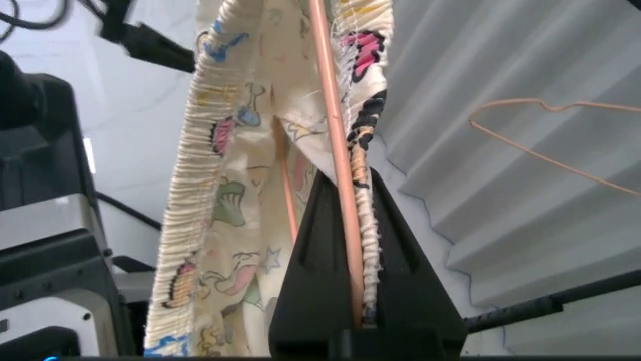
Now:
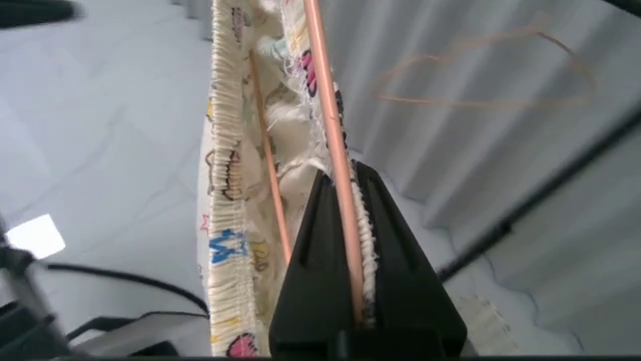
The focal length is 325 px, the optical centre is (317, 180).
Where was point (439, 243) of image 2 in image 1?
[457, 288]
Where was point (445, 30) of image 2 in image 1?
[536, 81]
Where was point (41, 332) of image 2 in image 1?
[100, 266]
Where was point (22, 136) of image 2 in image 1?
[98, 65]
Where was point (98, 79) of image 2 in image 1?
[178, 31]
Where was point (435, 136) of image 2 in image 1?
[488, 183]
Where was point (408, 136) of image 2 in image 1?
[459, 174]
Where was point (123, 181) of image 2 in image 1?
[175, 133]
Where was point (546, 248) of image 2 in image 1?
[571, 331]
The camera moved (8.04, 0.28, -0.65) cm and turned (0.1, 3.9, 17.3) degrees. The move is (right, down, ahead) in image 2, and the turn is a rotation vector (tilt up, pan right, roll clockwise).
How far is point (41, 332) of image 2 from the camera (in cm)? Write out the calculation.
Same point in image 1: (100, 266)
Lens distortion: small
Without the rotation = (100, 266) rotated by (-0.1, -3.9, -17.3) degrees = (105, 338)
Disparity in x = 105 - 41 = 64 px
Pixels from centre = 105 - 317 = -212 px
Depth = (focal length * move right - pixels from centre * move ahead) / disparity = (325 * 8.04 - (-212) * (-0.65)) / 64 = (2613 - 137.8) / 64 = 2475.2 / 64 = 38.7 cm
